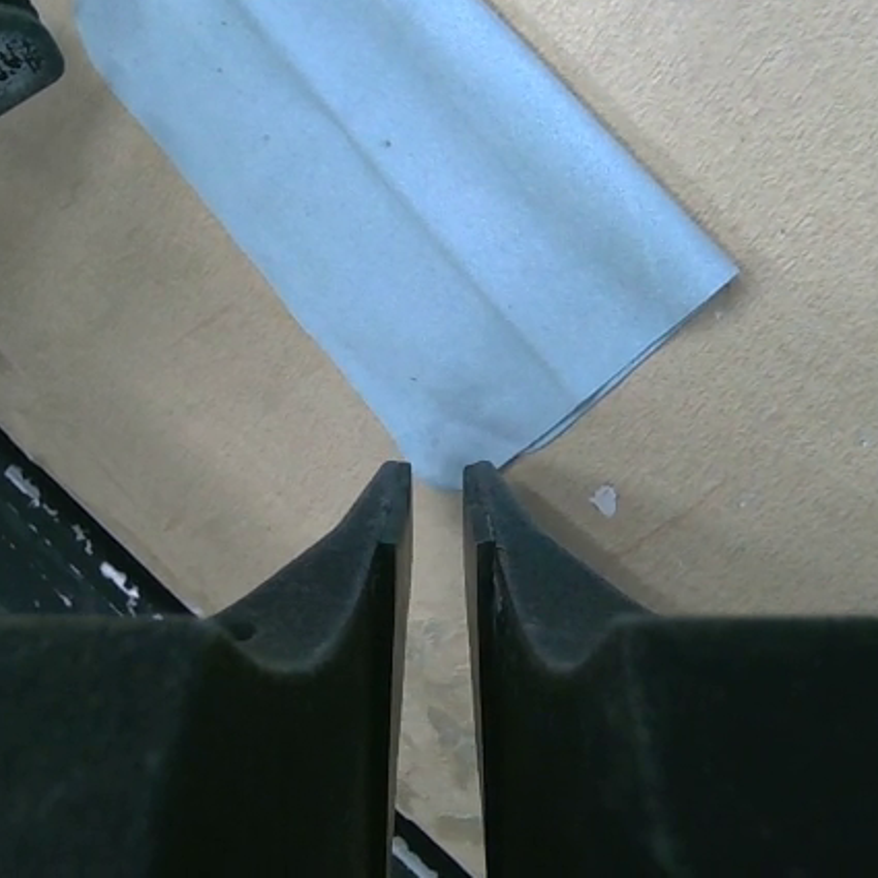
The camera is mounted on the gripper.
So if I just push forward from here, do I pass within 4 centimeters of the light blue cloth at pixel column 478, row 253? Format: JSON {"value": true}
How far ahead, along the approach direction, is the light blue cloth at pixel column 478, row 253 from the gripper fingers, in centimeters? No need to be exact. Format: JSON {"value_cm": 3}
